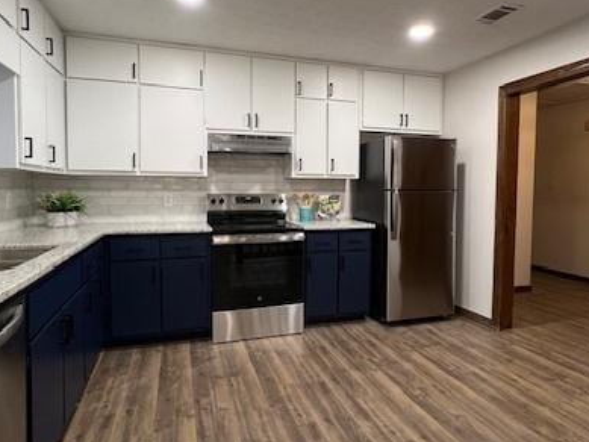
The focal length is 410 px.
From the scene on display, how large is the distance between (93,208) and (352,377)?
256 cm

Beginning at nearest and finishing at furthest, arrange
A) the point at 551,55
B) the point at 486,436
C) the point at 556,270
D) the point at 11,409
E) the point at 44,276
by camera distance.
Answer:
the point at 11,409, the point at 44,276, the point at 486,436, the point at 551,55, the point at 556,270

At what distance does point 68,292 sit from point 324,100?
8.72 ft

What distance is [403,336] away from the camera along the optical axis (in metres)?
3.45

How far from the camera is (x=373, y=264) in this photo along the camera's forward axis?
150 inches

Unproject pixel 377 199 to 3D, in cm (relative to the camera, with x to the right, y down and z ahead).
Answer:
(77, -21, 373)

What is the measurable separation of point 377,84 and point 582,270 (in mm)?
3872

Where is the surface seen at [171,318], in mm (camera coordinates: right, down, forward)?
(-940, 749, 3239)

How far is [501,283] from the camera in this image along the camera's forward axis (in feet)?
11.6

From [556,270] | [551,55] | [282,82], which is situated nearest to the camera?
[551,55]

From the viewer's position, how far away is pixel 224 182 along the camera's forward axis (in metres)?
3.87

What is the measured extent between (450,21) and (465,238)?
78.4 inches

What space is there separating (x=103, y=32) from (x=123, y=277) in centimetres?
190

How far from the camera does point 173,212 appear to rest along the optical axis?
3798mm

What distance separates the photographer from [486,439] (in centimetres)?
204

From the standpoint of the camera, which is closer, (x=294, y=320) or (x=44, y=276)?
(x=44, y=276)

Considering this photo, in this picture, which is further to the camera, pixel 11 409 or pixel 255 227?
pixel 255 227

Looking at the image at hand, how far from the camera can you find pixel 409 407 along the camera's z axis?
7.68ft

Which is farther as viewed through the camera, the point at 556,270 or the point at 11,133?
the point at 556,270

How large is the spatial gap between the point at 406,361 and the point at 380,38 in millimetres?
2463

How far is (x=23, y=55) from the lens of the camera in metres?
2.33

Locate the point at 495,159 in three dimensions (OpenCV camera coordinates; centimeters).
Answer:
(176, -54, 351)

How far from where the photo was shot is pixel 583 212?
5.37m
